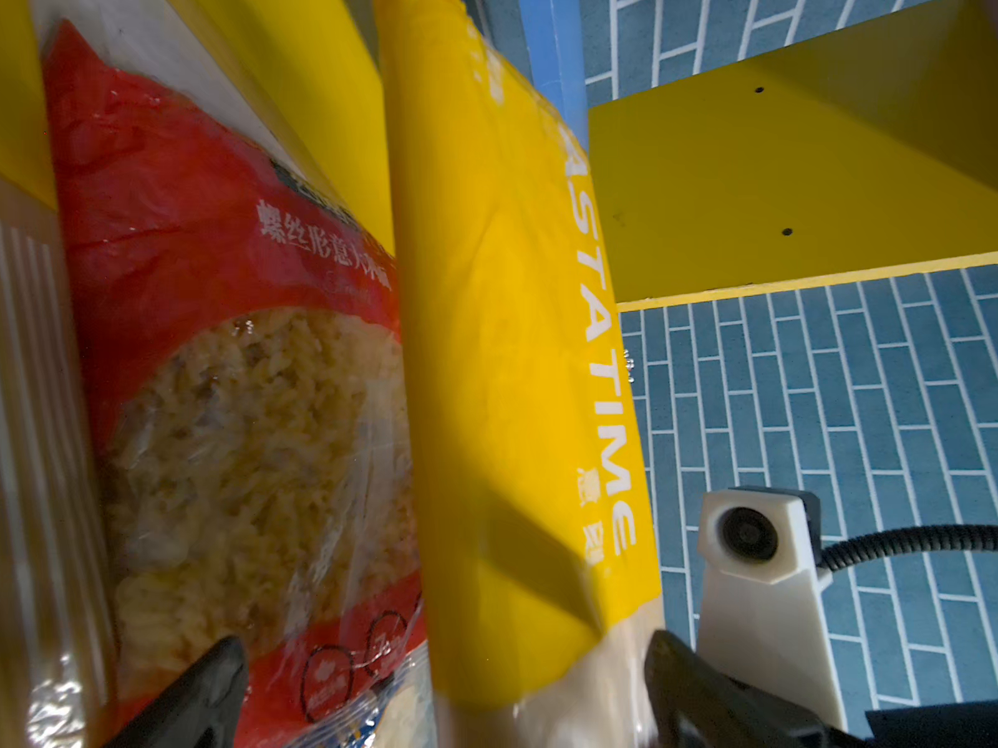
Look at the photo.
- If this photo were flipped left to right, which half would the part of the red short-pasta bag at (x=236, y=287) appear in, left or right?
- Right
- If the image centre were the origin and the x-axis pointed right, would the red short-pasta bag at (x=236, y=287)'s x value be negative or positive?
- Negative
